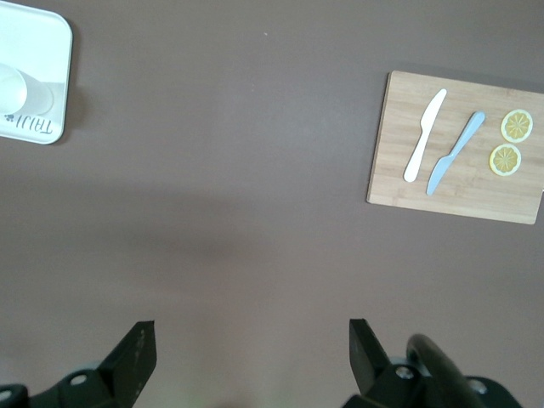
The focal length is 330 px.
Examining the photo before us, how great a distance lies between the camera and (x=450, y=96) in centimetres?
59.0

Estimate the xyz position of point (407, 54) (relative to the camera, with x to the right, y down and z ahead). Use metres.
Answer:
(0.239, -0.270, 0.585)

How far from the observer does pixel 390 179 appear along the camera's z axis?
60.8cm

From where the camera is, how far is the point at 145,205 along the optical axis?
610 mm

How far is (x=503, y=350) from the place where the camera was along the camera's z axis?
0.68 m

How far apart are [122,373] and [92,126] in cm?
57.8

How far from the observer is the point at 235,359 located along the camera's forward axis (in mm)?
663

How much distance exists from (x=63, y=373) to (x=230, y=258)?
1.364ft

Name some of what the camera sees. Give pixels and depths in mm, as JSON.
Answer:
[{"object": "cup", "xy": [21, 89], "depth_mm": 531}]

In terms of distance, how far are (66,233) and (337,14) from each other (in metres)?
0.63

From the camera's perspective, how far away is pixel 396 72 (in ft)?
1.91

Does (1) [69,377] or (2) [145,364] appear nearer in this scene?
(1) [69,377]

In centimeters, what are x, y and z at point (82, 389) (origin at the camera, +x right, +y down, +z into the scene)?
(-5.8, 5.6, 9.8)

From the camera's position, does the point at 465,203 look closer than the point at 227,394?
Yes

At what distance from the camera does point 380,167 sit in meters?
0.60

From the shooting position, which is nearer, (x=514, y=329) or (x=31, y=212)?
(x=31, y=212)

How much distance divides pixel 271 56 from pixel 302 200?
10.33 inches

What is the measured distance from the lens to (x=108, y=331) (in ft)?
2.12
